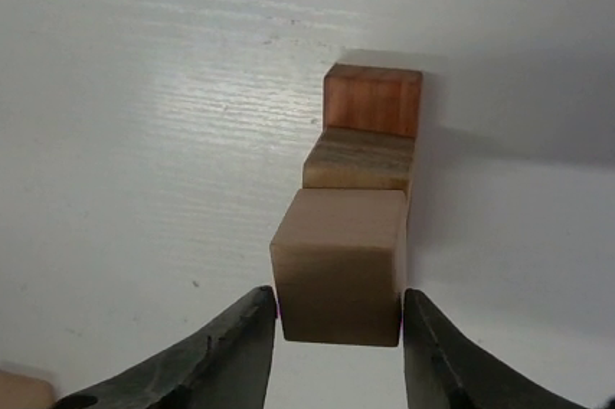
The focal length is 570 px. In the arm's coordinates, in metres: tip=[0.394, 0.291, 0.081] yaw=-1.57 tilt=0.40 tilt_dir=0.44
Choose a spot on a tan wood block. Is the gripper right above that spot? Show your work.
Tan wood block: pixel (337, 248)
Going straight down, the gripper lands at: (337, 302)
Offset right in the image ≈ 0.002 m
Offset up in the image ≈ 0.021 m
Image right, in the arm's axes = (cos(yaw), sin(yaw)) = (cos(-1.57), sin(-1.57)) = (0.001, -1.000)
Image up, in the arm's axes = (-sin(yaw), cos(yaw)) = (1.000, 0.001)
Move = offset right × image right + offset up × image up = 0.002 × (0.001, -1.000) + 0.021 × (1.000, 0.001) = (0.021, -0.002) m
Goal = tip + move = (0.394, 0.291) + (0.021, -0.002) = (0.415, 0.289) m
Length of the move = √(0.021² + (-0.002)²) = 0.021 m
Lined up (within 0.02 m)? 0.021 ≥ 0.02, so no
